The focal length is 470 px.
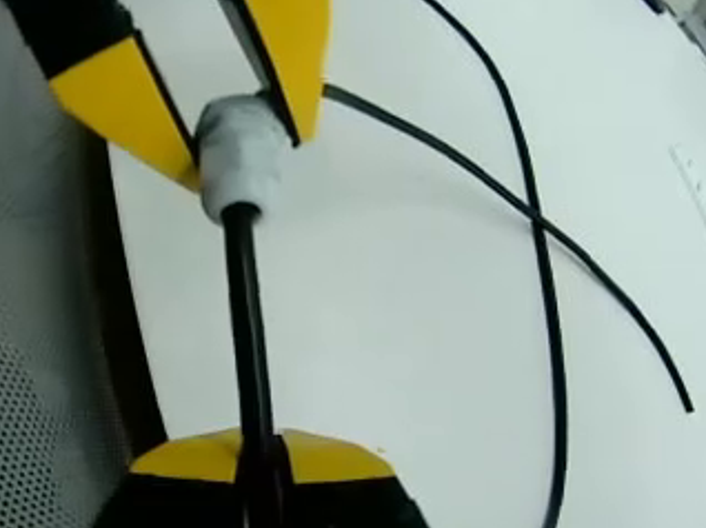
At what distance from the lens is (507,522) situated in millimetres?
215

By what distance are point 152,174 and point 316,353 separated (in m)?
0.120

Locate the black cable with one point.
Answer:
(243, 333)

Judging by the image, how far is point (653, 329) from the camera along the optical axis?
1.036ft

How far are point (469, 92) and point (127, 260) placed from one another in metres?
0.272

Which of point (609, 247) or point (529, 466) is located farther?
point (609, 247)

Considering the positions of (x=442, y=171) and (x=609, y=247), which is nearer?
(x=442, y=171)

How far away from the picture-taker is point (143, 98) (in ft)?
0.283

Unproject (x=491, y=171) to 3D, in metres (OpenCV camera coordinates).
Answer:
(0.096, -0.061, 0.307)

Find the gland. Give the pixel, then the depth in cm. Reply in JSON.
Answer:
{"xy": [238, 156], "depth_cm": 9.6}

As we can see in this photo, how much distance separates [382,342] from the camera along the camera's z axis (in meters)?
0.228

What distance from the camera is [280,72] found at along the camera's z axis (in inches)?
3.84

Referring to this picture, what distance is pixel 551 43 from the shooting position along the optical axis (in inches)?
17.23

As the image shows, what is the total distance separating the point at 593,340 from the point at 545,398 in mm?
65

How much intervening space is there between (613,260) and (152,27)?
1.215 feet

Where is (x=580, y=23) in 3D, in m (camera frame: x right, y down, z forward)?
(0.314, -0.301, 0.506)

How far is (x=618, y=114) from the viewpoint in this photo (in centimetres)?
43.1

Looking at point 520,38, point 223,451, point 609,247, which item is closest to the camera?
point 223,451

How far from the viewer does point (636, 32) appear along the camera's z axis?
61.3 centimetres
